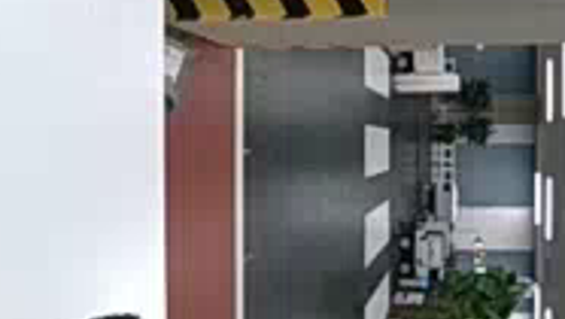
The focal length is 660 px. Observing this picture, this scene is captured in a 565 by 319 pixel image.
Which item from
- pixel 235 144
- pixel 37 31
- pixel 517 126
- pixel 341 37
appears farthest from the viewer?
pixel 517 126

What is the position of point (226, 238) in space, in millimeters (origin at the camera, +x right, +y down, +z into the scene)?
(-241, 363, 3133)

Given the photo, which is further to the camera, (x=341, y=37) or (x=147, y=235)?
(x=341, y=37)

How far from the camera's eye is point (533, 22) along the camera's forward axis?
7.244ft

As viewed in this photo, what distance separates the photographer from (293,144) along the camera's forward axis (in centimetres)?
422.1

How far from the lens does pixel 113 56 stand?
0.54 meters

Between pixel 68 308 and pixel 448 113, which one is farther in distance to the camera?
pixel 448 113

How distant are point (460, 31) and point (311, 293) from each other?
106.25 inches

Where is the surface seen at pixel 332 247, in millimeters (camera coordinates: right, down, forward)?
(419, 703, 5289)

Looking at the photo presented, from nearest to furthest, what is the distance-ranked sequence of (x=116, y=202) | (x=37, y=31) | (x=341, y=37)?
1. (x=37, y=31)
2. (x=116, y=202)
3. (x=341, y=37)

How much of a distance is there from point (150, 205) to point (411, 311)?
837.2cm

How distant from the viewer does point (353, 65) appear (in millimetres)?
6134

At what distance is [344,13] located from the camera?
2146 millimetres

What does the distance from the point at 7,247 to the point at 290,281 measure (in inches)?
150.43

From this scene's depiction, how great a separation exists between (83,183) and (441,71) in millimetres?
8788

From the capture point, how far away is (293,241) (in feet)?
13.87

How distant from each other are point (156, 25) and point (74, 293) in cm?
23.8

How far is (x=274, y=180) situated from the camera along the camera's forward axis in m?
3.86

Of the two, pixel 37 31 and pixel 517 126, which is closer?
pixel 37 31

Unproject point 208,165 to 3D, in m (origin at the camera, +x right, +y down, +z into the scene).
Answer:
(-0.301, 0.025, 2.920)

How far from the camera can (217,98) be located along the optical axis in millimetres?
3004

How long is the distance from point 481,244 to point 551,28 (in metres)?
8.47

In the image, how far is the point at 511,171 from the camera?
10.13m
